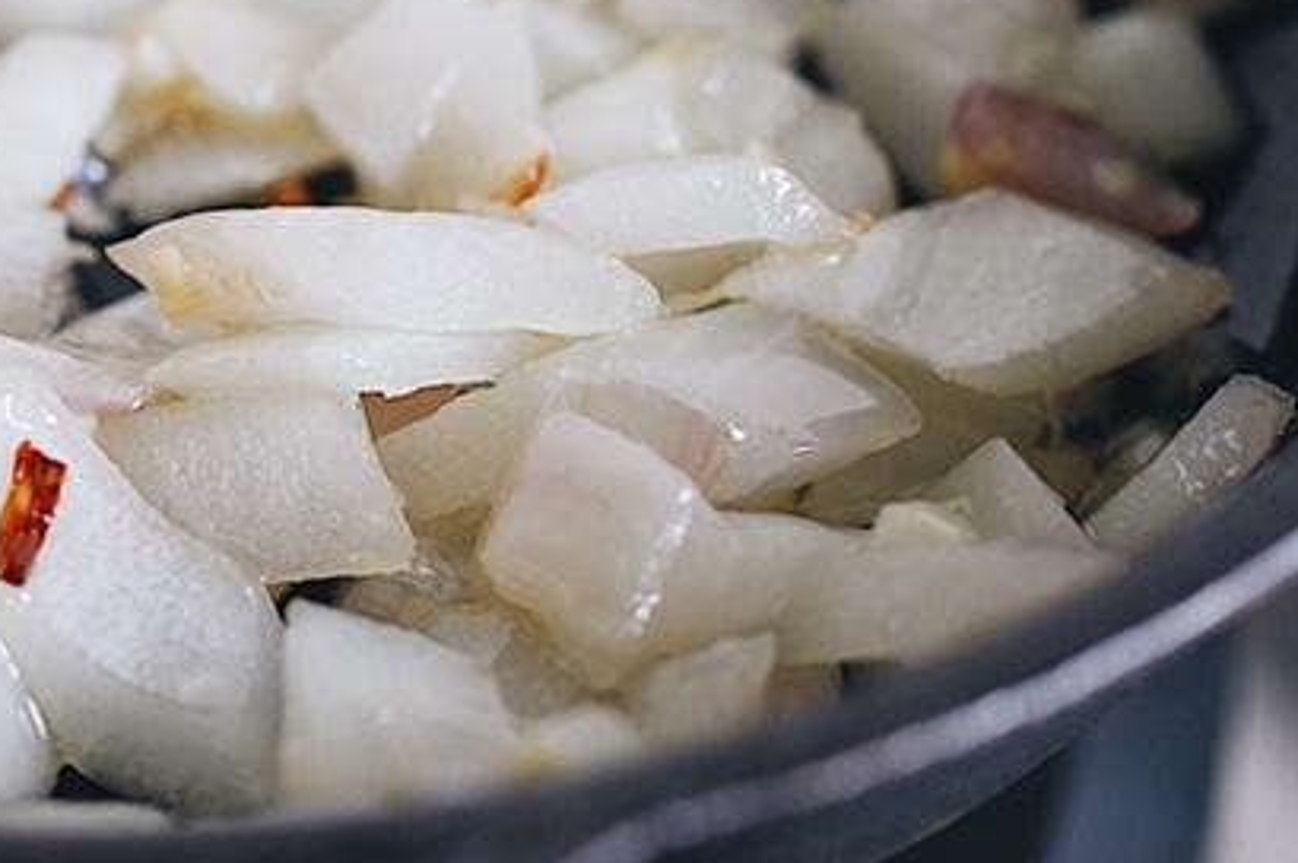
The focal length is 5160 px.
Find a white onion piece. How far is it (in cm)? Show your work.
Position in the image: (658, 395)
Opposite edges: (382, 442), (896, 388)
Size in the image = √((896 - 382)² + (442 - 388)²) = 517 px
True size ≈ 3.0 cm
Distance = focal length · true size / size in the image = 5160 · 3.0 / 517 = 29.9 cm
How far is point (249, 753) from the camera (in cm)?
28.7
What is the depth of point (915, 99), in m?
0.330
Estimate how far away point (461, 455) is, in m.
0.300
